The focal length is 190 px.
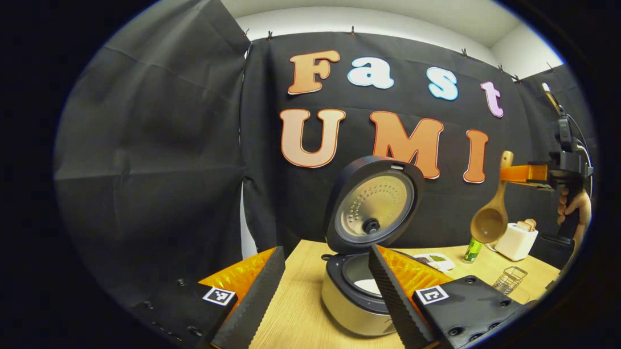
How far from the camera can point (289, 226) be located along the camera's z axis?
0.952 metres

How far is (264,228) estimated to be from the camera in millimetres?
969

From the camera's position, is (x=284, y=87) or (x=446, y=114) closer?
(x=446, y=114)

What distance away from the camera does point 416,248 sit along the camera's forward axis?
71.7cm

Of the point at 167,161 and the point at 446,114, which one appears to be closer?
the point at 167,161

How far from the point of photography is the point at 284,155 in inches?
34.74

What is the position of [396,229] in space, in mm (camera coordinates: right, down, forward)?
(209, 155, 396)

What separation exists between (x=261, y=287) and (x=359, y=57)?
1.075 m

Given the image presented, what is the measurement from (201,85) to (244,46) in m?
0.543

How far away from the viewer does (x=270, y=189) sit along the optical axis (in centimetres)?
96.6

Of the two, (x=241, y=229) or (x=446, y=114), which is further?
(x=241, y=229)

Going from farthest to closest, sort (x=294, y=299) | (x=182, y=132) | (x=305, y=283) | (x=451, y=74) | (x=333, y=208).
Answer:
(x=451, y=74), (x=182, y=132), (x=305, y=283), (x=294, y=299), (x=333, y=208)

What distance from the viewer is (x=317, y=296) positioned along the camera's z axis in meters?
0.386

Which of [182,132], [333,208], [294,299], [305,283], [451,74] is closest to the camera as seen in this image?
[333,208]

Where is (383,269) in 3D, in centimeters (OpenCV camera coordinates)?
(4.8, 7.5, 10.2)

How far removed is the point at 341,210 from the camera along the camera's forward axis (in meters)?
0.347

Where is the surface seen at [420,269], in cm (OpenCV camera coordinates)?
(7.0, 7.1, 8.8)

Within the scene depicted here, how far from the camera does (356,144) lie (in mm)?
770

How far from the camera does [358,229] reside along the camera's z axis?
0.382 m

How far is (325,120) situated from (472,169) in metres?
0.791

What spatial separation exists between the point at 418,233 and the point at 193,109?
45.84 inches

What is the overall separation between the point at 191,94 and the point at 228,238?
77.6cm

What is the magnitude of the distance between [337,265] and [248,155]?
762 millimetres
